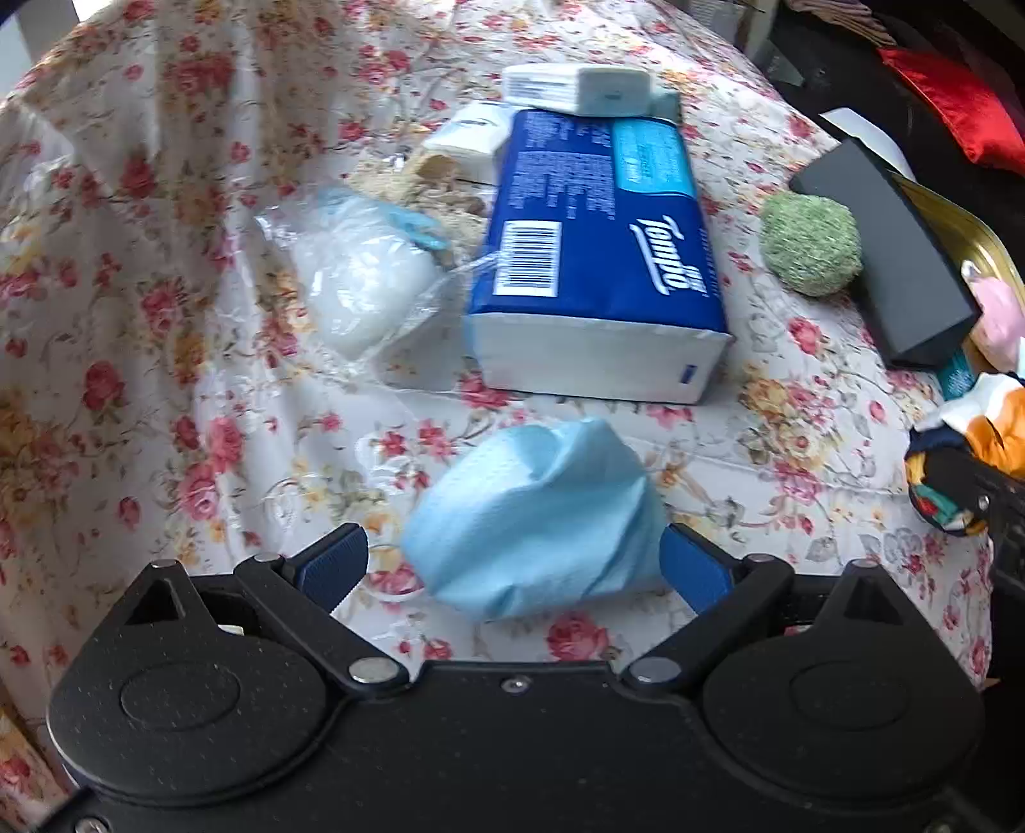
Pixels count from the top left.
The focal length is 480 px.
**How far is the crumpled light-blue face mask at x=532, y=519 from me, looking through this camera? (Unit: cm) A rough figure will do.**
~13 cm

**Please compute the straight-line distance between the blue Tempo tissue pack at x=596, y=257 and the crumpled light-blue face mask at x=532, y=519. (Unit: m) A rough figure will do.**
~0.10 m

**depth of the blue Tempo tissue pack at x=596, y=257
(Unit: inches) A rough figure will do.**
~6 in

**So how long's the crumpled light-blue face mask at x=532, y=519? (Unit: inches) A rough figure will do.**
~3 in

